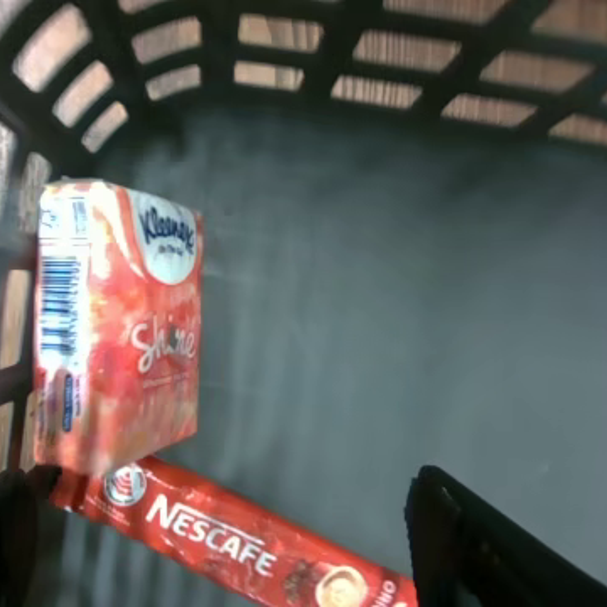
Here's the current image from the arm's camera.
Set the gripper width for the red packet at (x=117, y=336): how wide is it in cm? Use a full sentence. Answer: In reality, the red packet at (x=117, y=336) is 4.9 cm wide.
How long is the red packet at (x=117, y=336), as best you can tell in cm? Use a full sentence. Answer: The overall length of the red packet at (x=117, y=336) works out to 7.1 cm.
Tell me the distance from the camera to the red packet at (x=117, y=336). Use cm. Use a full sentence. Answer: The camera's distance to the red packet at (x=117, y=336) comes out to 13.9 cm.
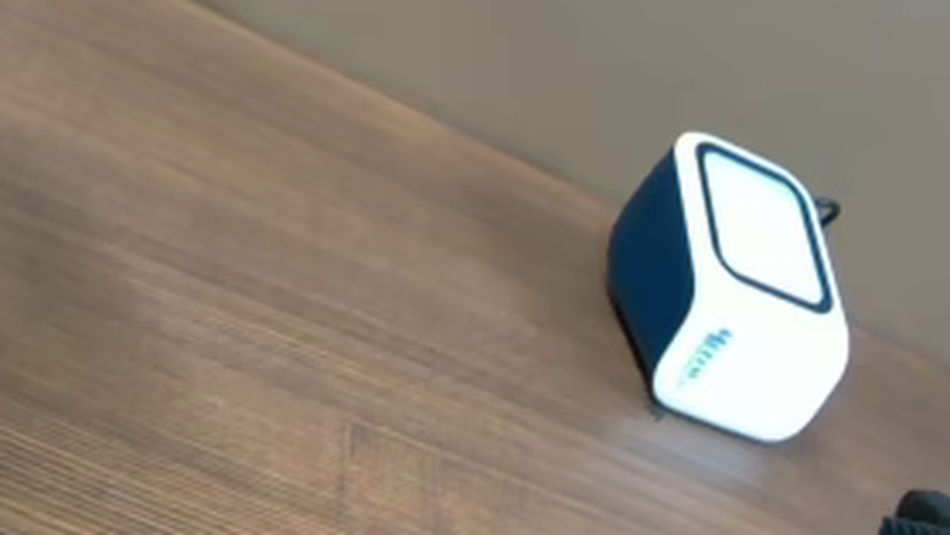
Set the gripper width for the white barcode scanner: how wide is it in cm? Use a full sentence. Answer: In reality, the white barcode scanner is 10.0 cm wide.
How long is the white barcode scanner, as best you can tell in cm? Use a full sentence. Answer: The overall length of the white barcode scanner works out to 14.5 cm.
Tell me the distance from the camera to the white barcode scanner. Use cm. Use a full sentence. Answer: The camera's distance to the white barcode scanner comes out to 48.0 cm.
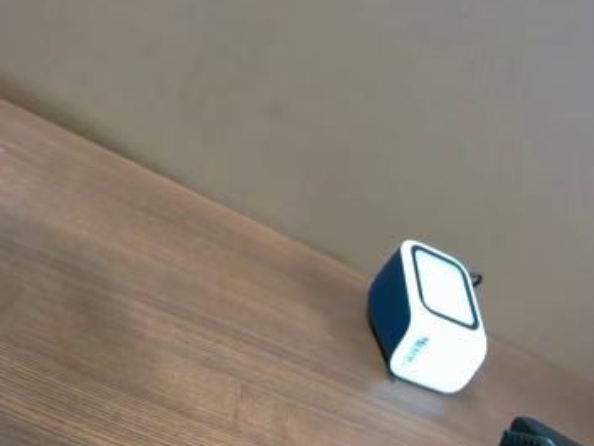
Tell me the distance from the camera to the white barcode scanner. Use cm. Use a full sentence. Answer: The camera's distance to the white barcode scanner comes out to 48.0 cm.
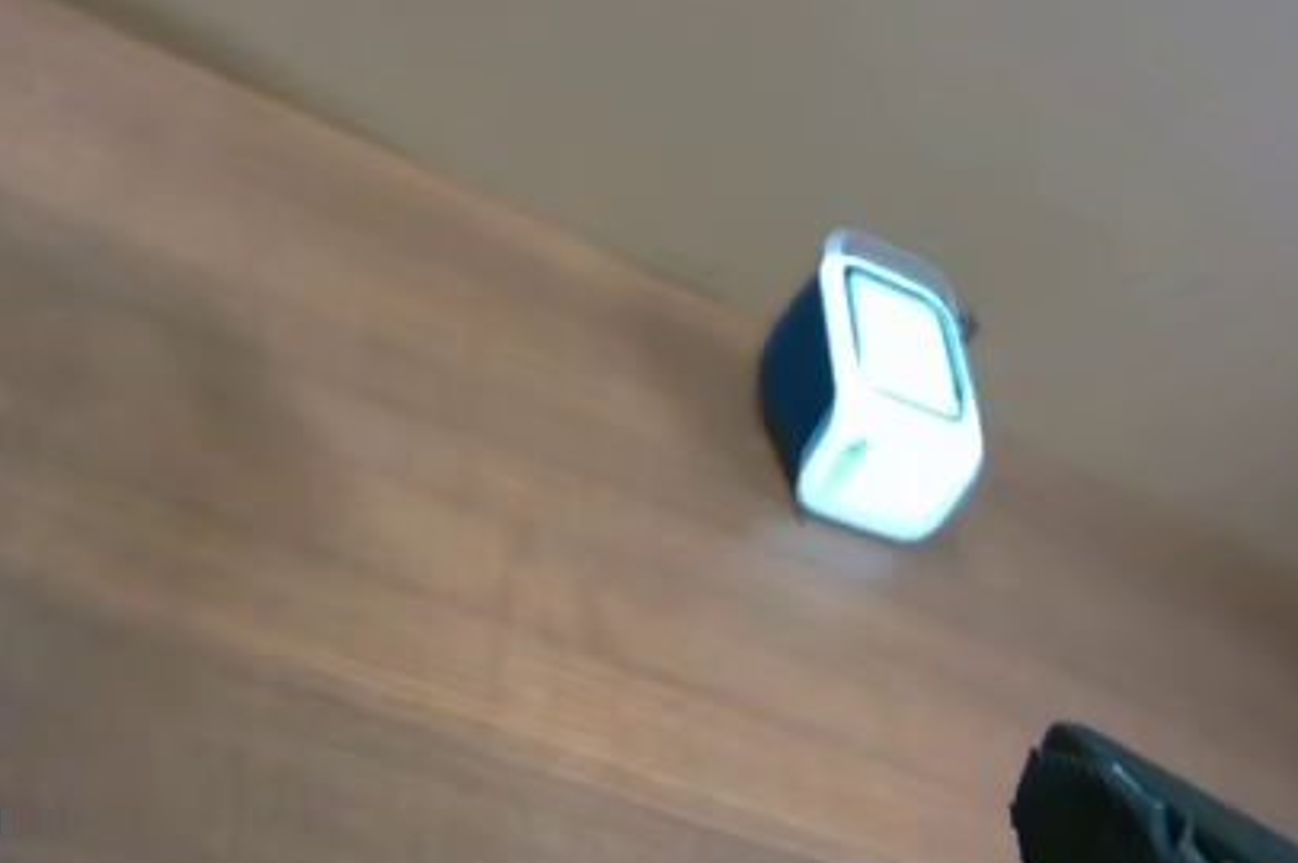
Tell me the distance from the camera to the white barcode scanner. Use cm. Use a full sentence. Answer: The camera's distance to the white barcode scanner comes out to 48.4 cm.
